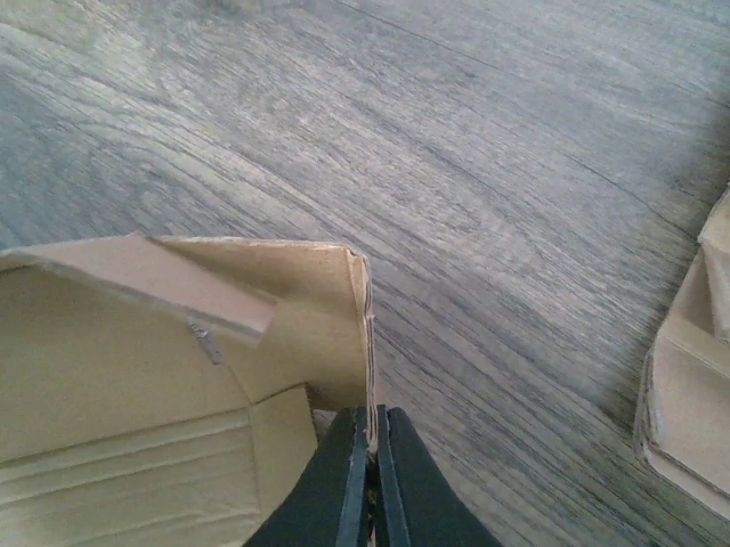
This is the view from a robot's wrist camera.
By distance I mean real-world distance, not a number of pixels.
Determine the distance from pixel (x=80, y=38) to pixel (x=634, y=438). Straight-line distance, pixel (x=80, y=38) to pixel (x=634, y=438): 0.372 meters.
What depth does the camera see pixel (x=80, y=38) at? Pixel (x=80, y=38) appears at a camera distance of 0.286 meters.
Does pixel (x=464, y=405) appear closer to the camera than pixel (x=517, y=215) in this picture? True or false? true
